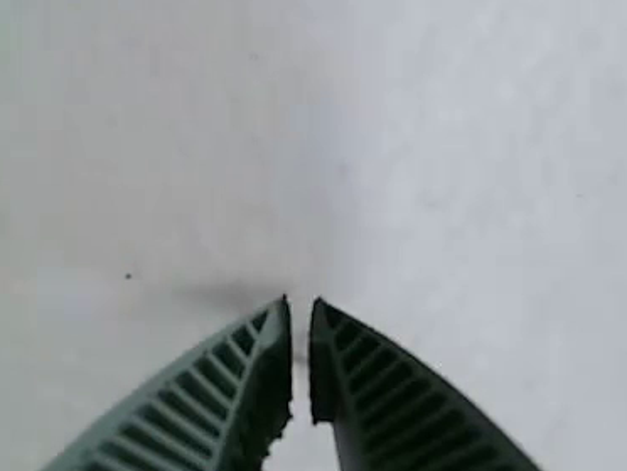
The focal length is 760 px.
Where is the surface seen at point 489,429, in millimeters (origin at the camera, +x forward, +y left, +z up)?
(91, -21, -23)

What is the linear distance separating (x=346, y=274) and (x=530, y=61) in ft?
0.154

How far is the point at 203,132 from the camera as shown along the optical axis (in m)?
0.124

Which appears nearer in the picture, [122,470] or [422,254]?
[122,470]

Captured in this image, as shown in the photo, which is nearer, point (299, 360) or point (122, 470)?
point (122, 470)

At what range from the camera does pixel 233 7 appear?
0.120 m

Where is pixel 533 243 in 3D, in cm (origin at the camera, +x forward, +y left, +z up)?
(13.0, -3.8, -0.1)

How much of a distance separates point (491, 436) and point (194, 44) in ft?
0.242

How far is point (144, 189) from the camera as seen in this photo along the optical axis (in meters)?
0.126

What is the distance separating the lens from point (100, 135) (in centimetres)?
12.4

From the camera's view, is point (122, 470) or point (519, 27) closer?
point (122, 470)

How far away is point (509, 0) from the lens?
0.121 metres

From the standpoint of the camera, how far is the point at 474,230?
0.424 feet

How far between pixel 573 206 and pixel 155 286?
0.072m

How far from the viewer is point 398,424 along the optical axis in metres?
0.095

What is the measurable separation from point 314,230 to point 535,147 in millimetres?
40

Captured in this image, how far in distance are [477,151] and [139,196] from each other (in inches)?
2.24

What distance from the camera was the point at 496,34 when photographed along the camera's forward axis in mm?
122

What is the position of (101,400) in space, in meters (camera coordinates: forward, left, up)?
(0.133, 0.036, -0.028)

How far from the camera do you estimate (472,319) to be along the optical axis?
0.435 ft
